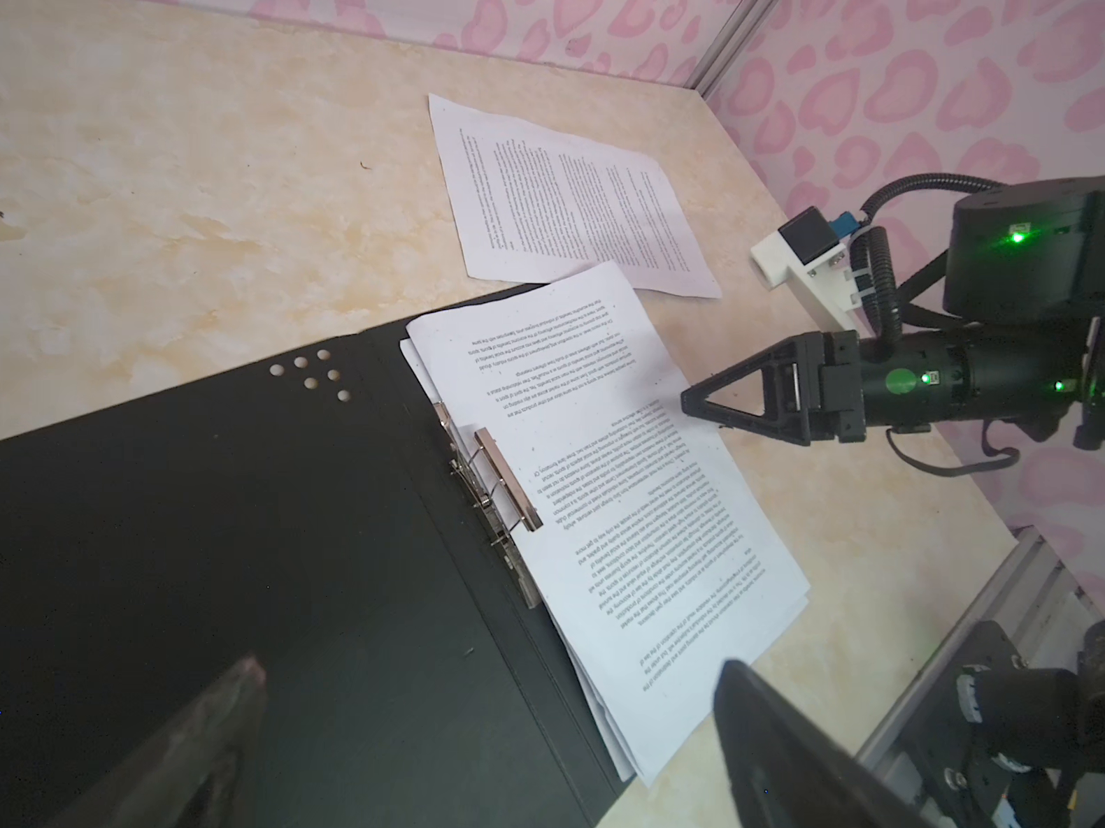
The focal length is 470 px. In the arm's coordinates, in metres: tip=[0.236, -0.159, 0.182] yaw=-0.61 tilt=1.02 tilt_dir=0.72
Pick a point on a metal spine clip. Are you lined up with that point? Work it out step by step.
Metal spine clip: pixel (462, 461)
Going straight down, the gripper lands at: (356, 697)
Error right in the image ~ 0.051 m
Error up in the image ~ 0.125 m
Image right, in the arm's axes = (cos(yaw), sin(yaw)) = (cos(-0.61), sin(-0.61)) = (0.820, -0.573)
Image up, in the arm's axes = (-sin(yaw), cos(yaw)) = (0.573, 0.820)
Move = error right * image right + error up * image up = 0.051 * (0.820, -0.573) + 0.125 * (0.573, 0.820) = (0.113, 0.073) m
New position = tip + move = (0.236, -0.159) + (0.113, 0.073) = (0.349, -0.086) m
Distance to move = sqrt(0.113**2 + 0.073**2) = 0.135 m
Lined up (within 0.02 m)? 0.135 >= 0.02, so no
